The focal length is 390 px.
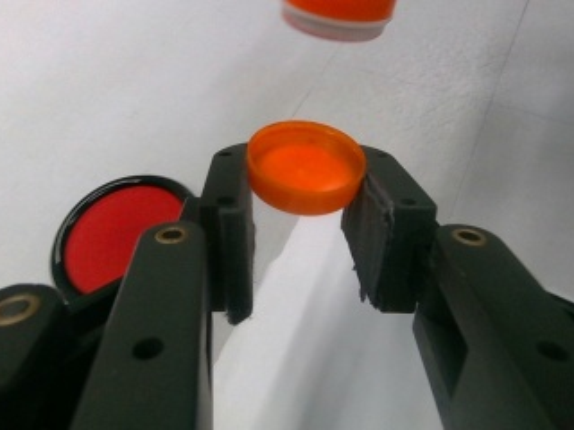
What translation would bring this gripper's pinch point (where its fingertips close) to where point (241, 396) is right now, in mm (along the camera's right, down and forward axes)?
(-17, 71, 34)

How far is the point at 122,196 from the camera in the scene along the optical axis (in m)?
0.18

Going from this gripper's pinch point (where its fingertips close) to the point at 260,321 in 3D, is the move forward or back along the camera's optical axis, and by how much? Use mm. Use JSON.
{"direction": "forward", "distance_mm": 48}

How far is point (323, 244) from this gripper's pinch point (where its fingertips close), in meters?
0.07

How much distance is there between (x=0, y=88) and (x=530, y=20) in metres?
0.34

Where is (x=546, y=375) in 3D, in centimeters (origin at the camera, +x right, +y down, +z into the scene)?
(2.7, 1.7, 4.2)

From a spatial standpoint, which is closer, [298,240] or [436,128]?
[298,240]

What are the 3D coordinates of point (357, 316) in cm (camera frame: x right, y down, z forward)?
(2.8, 4.0, 15.4)

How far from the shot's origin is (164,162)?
20.4 centimetres

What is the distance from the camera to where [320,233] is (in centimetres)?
17.4

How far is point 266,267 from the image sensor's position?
16.8 cm

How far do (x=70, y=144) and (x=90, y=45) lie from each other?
93mm

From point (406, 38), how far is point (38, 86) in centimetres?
23.7

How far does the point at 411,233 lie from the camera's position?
0.236 feet

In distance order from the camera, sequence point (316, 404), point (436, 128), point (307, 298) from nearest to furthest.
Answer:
point (316, 404) < point (307, 298) < point (436, 128)

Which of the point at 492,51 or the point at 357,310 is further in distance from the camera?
the point at 492,51

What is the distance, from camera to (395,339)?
0.488 feet

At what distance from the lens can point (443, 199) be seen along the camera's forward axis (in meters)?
0.18

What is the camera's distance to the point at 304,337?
0.496 feet

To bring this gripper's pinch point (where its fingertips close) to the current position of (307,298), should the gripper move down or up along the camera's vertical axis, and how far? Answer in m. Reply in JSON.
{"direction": "down", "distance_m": 0.039}

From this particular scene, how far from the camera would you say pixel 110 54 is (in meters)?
0.26

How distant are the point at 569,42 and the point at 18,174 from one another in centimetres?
32.2

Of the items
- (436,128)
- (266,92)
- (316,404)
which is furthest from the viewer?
(266,92)

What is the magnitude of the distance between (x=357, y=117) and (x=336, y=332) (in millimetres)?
116

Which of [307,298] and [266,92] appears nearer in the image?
[307,298]

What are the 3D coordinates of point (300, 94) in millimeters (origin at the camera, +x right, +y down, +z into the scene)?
(8, -69, 223)

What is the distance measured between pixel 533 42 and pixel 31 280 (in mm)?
300
